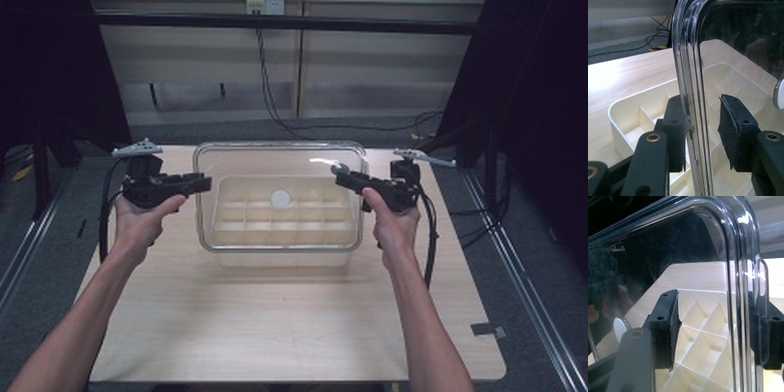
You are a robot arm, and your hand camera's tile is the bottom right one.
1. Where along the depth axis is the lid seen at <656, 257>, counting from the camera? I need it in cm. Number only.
14.4
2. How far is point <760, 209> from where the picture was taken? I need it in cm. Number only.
129.1
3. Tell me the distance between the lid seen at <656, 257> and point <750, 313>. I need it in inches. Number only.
3.7
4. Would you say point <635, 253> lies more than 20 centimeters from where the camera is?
Nope.
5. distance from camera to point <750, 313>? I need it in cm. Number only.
7.2
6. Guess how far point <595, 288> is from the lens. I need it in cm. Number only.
25.0
